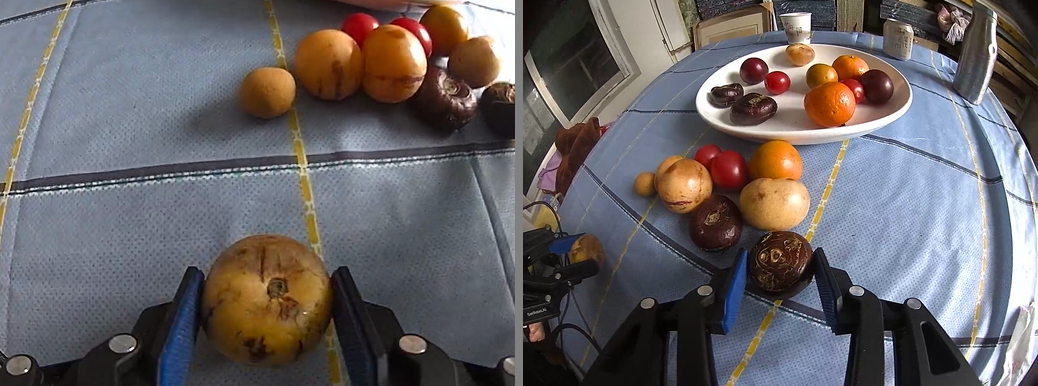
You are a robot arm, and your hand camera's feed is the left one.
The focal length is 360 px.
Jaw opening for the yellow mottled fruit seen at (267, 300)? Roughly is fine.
Best guess: 4 cm.

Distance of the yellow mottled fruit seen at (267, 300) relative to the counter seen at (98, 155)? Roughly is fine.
I'd say 12 cm.

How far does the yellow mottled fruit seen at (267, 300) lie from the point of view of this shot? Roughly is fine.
Roughly 10 cm from the viewpoint.

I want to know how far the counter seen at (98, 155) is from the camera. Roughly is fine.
I'd estimate 17 cm.

